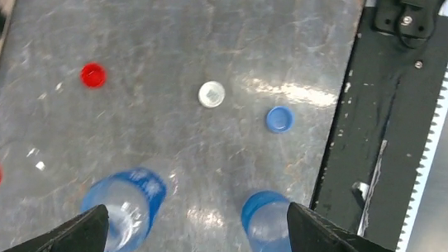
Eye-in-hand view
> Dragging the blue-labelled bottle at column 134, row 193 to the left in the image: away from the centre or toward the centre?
away from the centre
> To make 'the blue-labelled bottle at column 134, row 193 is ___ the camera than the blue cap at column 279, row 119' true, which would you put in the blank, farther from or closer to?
closer to
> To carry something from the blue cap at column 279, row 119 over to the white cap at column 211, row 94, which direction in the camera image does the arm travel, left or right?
left
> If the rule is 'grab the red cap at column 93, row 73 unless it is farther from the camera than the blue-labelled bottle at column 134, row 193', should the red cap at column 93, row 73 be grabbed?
no
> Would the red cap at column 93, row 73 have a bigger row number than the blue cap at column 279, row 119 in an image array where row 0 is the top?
no
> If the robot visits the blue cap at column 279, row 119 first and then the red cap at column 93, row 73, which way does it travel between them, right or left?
left
